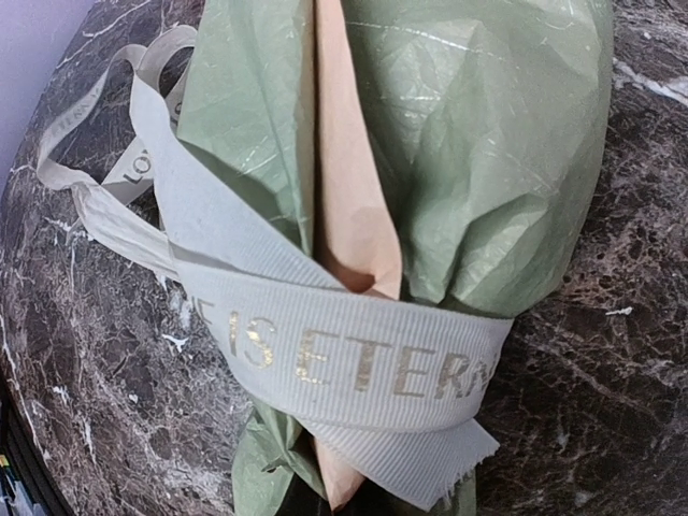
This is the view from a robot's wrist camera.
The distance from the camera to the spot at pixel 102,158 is 21.6 cm.
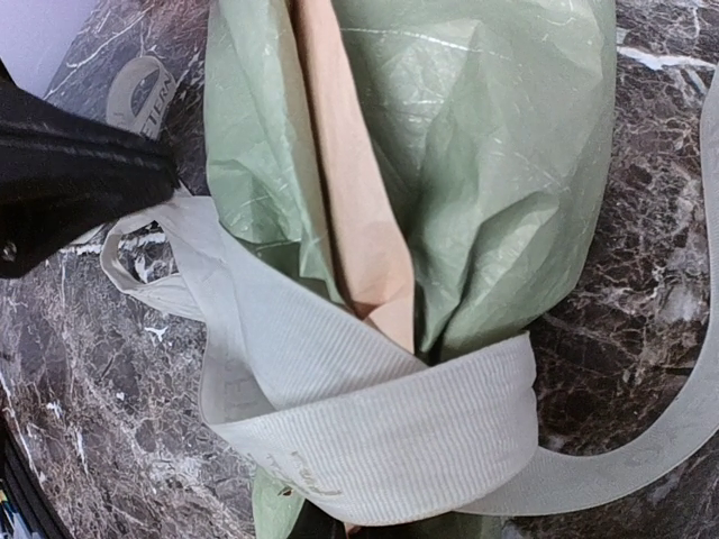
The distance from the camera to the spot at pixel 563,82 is 5.0 cm.
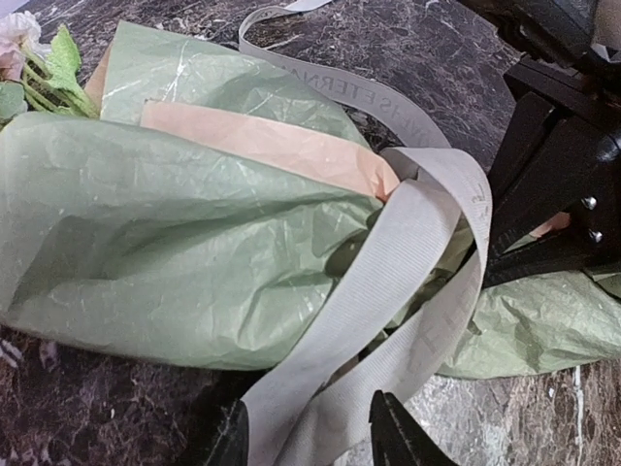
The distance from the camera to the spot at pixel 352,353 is 10.1 cm.
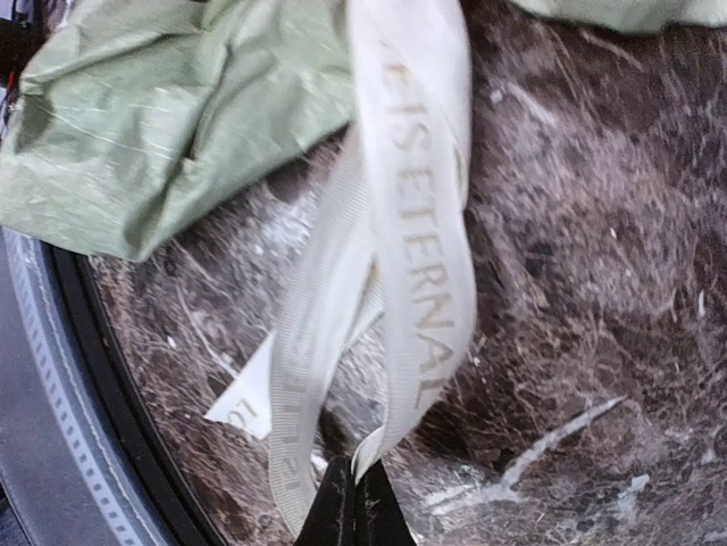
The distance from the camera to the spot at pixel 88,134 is 10.6 cm.
